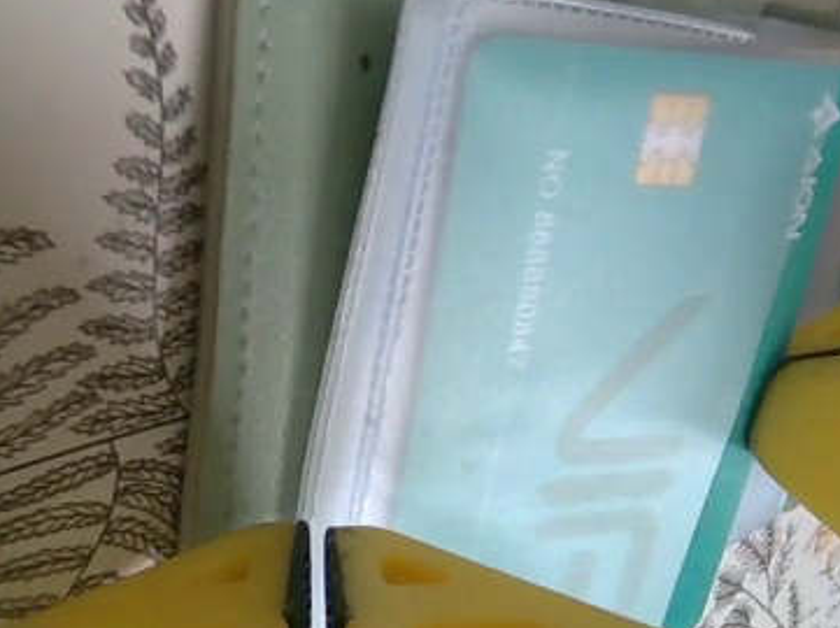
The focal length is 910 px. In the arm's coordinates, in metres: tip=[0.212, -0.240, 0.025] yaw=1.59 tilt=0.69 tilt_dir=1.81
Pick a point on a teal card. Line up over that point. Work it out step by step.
Teal card: at (636, 203)
Where the gripper would land: (256, 517)
Error right in the image ≈ 0.048 m
Error up in the image ≈ 0.031 m
Image right, in the arm's axes = (cos(yaw), sin(yaw)) = (cos(1.59), sin(1.59)) = (-0.019, 1.000)
Image up, in the arm's axes = (-sin(yaw), cos(yaw)) = (-1.000, -0.019)
Move = error right × image right + error up × image up = 0.048 × (-0.019, 1.000) + 0.031 × (-1.000, -0.019) = (-0.032, 0.047) m
Goal = tip + move = (0.212, -0.240) + (-0.032, 0.047) = (0.180, -0.193) m
Distance to move = √((-0.032)² + 0.047²) = 0.057 m
Lined up before the move (within 0.02 m)? 0.057 ≥ 0.02, so no
